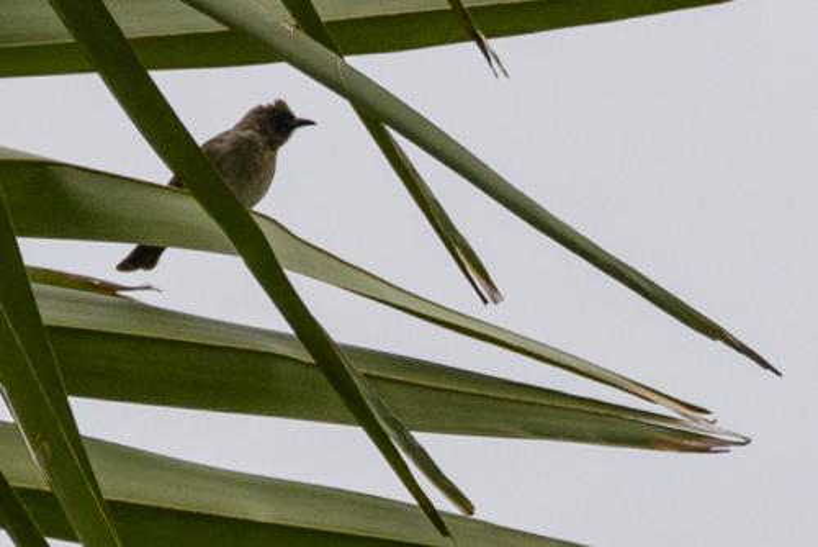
**How far does the bulbul lie from the point of view of this shot (m)?**
2.01m.

**What is the longest dimension of the bulbul (m)?**
0.18m.

**Is the breadth of the bulbul smaller than 0.023m? Reply YES or NO.**
NO.

